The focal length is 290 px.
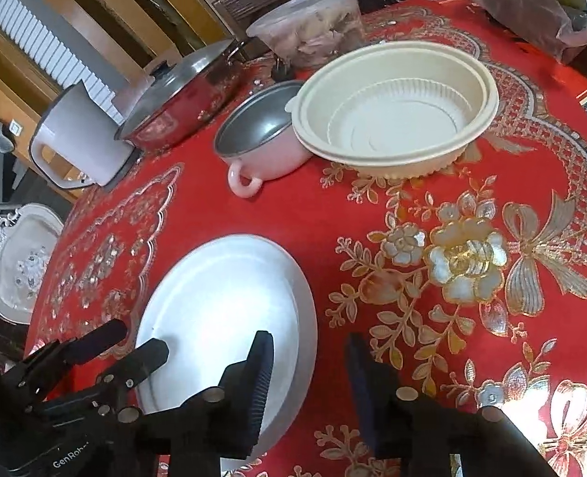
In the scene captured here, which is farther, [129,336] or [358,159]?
[129,336]

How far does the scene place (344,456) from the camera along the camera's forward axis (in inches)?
4.54

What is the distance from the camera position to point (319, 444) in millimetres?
125

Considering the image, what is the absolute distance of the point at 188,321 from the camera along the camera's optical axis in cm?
17.9

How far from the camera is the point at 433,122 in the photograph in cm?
19.8

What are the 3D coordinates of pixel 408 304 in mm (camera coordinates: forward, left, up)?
(143, -61, -35)

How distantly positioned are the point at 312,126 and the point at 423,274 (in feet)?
0.413

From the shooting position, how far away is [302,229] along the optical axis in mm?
207

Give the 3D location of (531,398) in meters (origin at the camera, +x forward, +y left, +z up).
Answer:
(0.085, -0.111, -0.071)

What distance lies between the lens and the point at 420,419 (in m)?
0.062

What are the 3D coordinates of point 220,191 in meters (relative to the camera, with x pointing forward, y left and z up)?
(0.290, 0.075, 0.048)

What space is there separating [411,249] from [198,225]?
20.2 cm

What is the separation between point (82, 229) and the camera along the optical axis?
1.836 ft

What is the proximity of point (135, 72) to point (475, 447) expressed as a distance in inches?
50.37

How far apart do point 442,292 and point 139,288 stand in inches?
11.32

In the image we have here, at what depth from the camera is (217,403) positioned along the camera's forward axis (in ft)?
0.241

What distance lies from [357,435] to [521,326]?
0.100 meters

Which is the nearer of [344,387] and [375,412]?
[375,412]

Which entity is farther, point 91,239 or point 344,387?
point 91,239

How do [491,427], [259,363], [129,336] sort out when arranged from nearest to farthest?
[491,427]
[259,363]
[129,336]

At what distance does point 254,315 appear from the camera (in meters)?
0.168

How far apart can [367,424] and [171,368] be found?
141 millimetres

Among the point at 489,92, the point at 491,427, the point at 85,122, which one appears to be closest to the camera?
the point at 491,427
